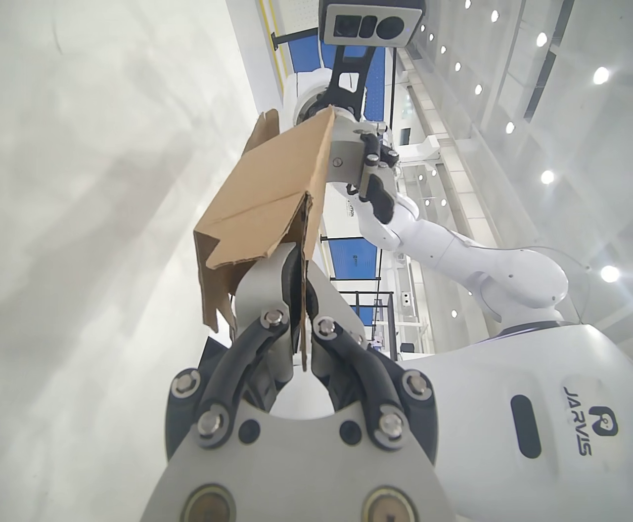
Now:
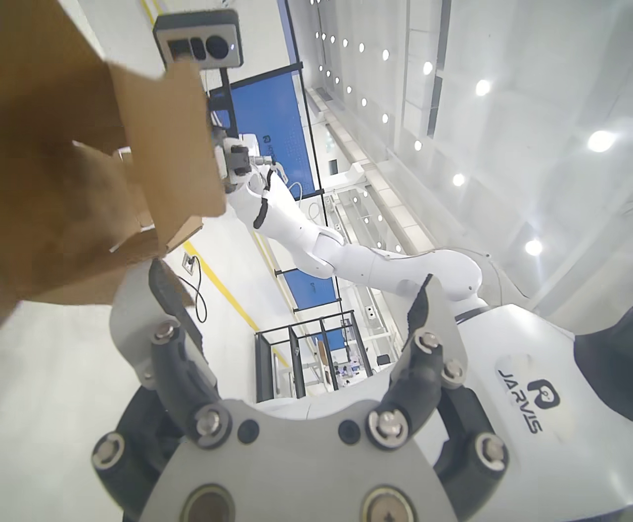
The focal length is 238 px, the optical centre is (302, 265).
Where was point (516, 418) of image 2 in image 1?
[568, 437]
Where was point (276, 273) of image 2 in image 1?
[321, 238]
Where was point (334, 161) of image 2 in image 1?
[407, 130]
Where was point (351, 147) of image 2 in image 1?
[431, 117]
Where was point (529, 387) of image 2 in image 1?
[591, 411]
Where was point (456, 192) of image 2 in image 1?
[540, 189]
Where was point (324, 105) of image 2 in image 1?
[411, 64]
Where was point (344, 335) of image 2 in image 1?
[374, 314]
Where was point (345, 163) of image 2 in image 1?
[420, 134]
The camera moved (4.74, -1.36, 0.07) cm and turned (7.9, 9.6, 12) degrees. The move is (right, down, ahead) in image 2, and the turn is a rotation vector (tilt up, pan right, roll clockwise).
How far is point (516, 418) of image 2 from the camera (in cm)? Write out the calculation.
Same point in image 1: (568, 437)
Lens distortion: too large to triangulate
Depth by eye ≈ 24.5 cm
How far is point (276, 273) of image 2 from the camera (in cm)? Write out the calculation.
Same point in image 1: (321, 238)
Lens distortion: small
Corrected for the turn = (321, 238) rotated by (-7.9, -9.6, -12) degrees = (279, 272)
Parallax in x = 279 − 276 = 3 px, too small to triangulate
Depth by eye ≈ 430.5 cm
